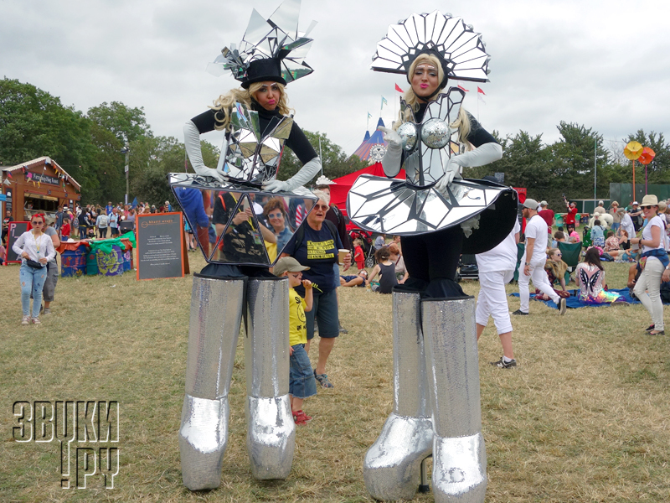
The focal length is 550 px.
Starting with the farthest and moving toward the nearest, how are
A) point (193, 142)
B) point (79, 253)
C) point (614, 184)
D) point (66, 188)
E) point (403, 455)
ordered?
point (66, 188), point (614, 184), point (79, 253), point (193, 142), point (403, 455)

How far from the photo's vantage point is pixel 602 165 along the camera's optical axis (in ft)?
155

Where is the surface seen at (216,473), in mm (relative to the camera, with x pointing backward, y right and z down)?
(-2832, -609, 1138)

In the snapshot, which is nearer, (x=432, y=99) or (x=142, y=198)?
(x=432, y=99)

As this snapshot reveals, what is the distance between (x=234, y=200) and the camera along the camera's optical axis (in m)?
2.97

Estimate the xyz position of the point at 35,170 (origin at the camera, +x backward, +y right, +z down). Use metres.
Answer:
(-35.38, -19.21, -5.19)

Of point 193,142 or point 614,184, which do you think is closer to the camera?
point 193,142

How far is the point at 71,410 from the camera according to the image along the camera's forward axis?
4359 millimetres

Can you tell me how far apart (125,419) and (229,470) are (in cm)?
139

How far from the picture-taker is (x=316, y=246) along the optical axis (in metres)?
4.94

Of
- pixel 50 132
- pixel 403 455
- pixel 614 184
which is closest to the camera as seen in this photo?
pixel 403 455

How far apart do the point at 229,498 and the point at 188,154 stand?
1883 mm

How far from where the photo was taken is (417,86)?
9.44 ft

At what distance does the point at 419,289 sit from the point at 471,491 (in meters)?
0.95

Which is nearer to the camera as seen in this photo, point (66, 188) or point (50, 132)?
point (66, 188)

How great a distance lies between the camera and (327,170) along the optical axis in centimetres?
4981

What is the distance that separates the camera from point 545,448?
11.5 ft

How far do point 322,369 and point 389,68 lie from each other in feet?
9.76

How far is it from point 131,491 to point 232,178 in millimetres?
1762

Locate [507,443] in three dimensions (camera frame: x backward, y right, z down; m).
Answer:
(-3.63, 1.13, 1.26)

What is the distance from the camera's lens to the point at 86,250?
14141 millimetres

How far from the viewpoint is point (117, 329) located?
7.83 metres

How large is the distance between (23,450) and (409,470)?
2.48 metres
